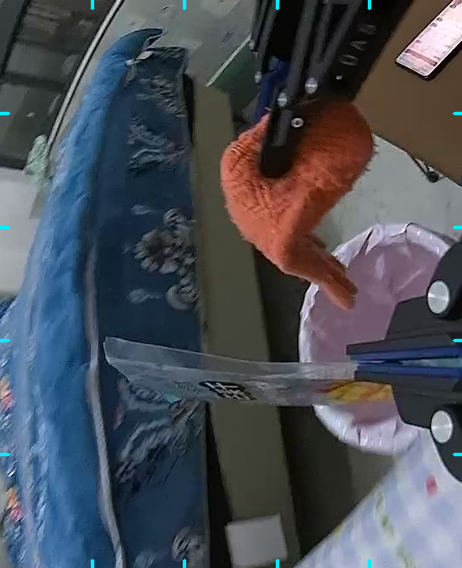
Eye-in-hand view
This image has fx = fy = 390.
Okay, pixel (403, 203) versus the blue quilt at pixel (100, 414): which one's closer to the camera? blue quilt at pixel (100, 414)
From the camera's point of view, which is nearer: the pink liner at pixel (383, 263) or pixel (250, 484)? pink liner at pixel (383, 263)
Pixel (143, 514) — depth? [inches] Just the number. 18.2
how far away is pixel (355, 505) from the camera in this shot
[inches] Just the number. 26.3
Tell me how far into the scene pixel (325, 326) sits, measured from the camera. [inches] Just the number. 21.3
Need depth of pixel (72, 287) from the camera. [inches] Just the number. 23.0
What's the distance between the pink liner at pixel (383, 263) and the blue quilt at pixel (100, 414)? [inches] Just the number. 17.7
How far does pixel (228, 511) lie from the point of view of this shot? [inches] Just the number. 22.1
